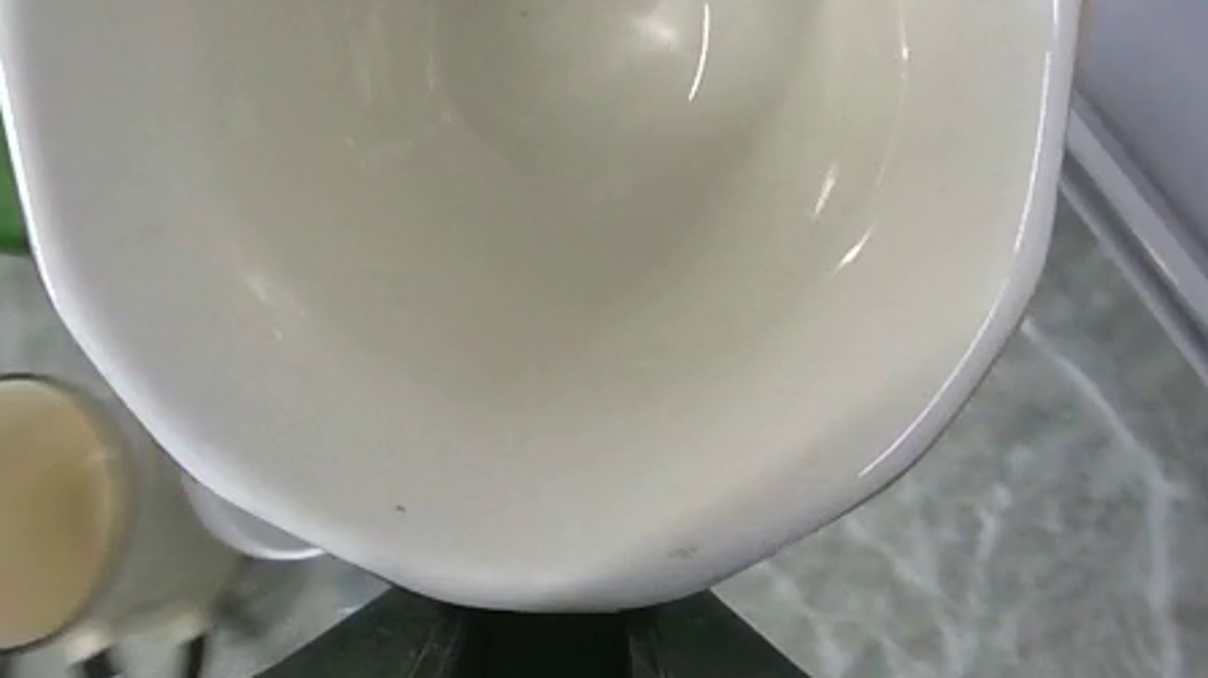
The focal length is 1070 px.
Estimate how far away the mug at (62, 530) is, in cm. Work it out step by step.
Actual span ~ 8.0 cm
Endpoints: (16, 651), (110, 406)
Apparent span = sqrt((110 - 16)**2 + (651 - 406)**2) = 262 px
Distance from the camera = focal length * actual span / apparent span = 1070 * 8.0 / 262 = 32.7 cm
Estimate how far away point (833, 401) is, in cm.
8.3
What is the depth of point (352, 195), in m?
0.10
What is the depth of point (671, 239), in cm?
9.7
